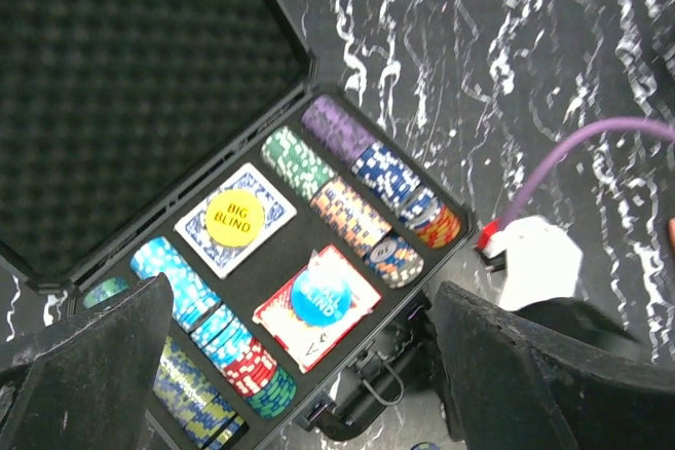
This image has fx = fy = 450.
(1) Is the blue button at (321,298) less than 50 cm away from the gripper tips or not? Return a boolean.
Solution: true
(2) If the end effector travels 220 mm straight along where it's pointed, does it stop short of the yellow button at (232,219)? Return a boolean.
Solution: false
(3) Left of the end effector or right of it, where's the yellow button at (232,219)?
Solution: left
